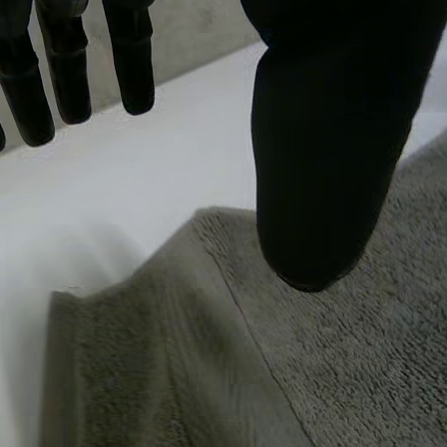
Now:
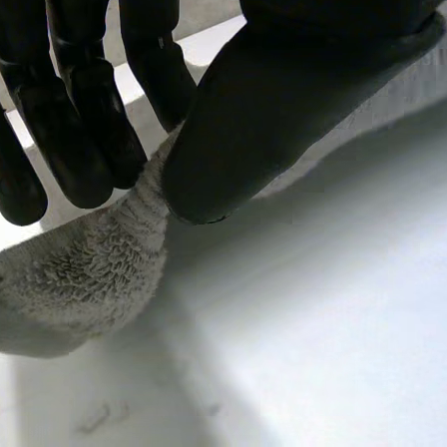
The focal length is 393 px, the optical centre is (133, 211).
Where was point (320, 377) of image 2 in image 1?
out of view
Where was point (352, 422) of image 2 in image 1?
out of view
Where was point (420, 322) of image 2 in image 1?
out of view
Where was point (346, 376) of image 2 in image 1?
out of view
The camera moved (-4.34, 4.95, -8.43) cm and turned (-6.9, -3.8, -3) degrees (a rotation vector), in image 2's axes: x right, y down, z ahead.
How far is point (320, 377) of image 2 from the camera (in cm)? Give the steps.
Match in image 1: out of view, so can't triangulate
Estimated depth ≈ 16.2 cm
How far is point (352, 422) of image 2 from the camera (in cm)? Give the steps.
Match in image 1: out of view, so can't triangulate
Estimated depth ≈ 14.7 cm
